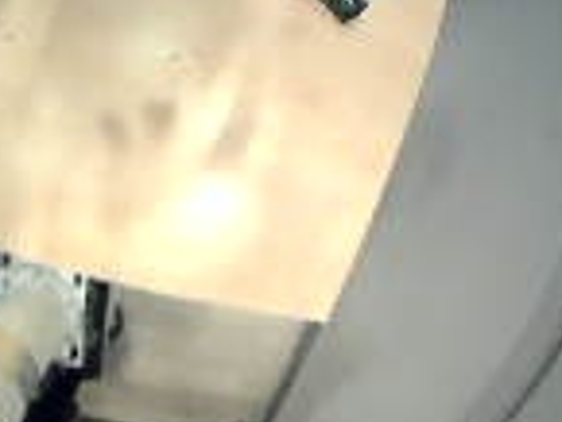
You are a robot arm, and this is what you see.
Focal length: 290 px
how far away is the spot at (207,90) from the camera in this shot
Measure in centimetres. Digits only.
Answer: 27.6
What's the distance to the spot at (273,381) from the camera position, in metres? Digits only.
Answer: 1.261
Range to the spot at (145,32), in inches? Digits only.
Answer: 9.6
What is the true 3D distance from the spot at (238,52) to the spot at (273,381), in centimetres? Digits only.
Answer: 139.3
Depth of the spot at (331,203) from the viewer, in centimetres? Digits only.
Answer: 34.4
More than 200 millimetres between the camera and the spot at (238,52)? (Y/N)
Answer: Y
